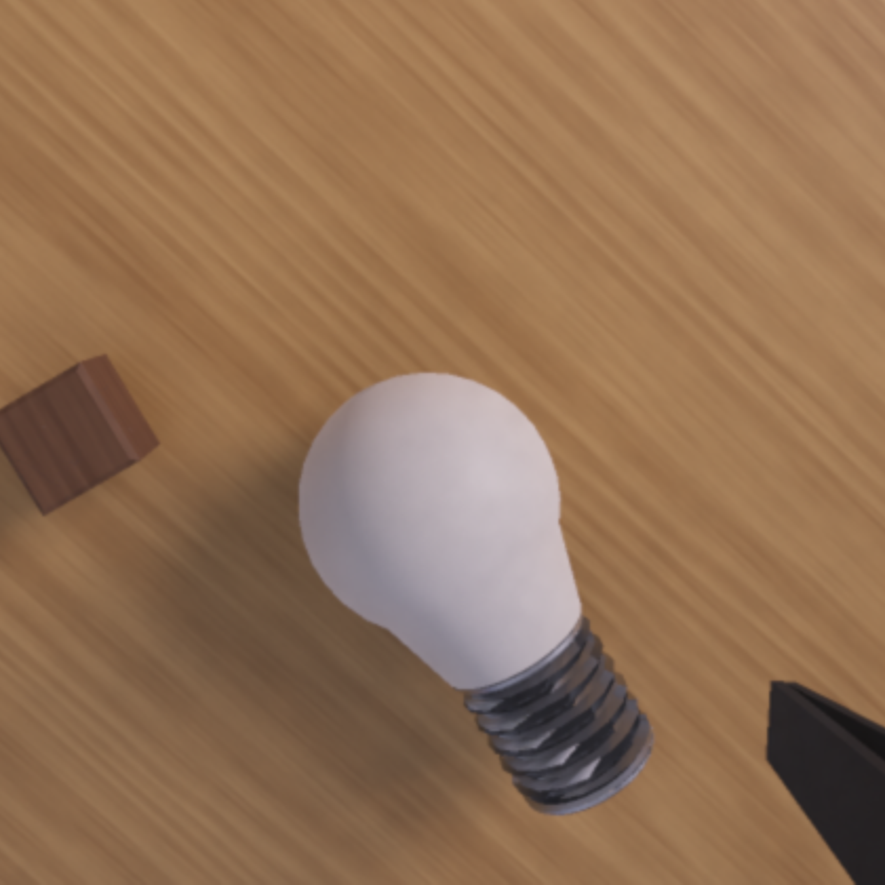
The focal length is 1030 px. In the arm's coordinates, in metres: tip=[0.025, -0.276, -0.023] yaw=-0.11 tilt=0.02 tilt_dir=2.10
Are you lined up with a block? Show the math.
Block: pixel (72, 433)
Spot straight below the gripper: (350, 606)
Gap right in the image ≈ -0.047 m
Gap up in the image ≈ 0.025 m
Image right, in the arm's axes = (cos(yaw), sin(yaw)) = (cos(-0.11), sin(-0.11)) = (0.994, -0.110)
Image up, in the arm's axes = (-sin(yaw), cos(yaw)) = (0.110, 0.994)
Move = gap right · image right + gap up · image up = -0.047 · (0.994, -0.110) + 0.025 · (0.110, 0.994) = (-0.044, 0.030) m
Target = tip + move = (0.025, -0.276) + (-0.044, 0.030) = (-0.019, -0.246) m
Distance to move = √((-0.044)² + 0.030²) = 0.053 m
Lined up (within 0.02 m)? 0.053 ≥ 0.02, so no
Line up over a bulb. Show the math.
Bulb: pixel (473, 576)
Spot straight below the gripper: (350, 606)
Gap right in the image ≈ 0.018 m
Gap up in the image ≈ 0.008 m
Image right, in the arm's axes = (cos(yaw), sin(yaw)) = (cos(-0.11), sin(-0.11)) = (0.994, -0.110)
Image up, in the arm's axes = (-sin(yaw), cos(yaw)) = (0.110, 0.994)
Move = gap right · image right + gap up · image up = 0.018 · (0.994, -0.110) + 0.008 · (0.110, 0.994) = (0.019, 0.006) m
Target = tip + move = (0.025, -0.276) + (0.019, 0.006) = (0.044, -0.270) m
Distance to move = √(0.019² + 0.006²) = 0.01992 m
Lined up already (within 0.02 m)? 0.01992 < 0.02, so yes
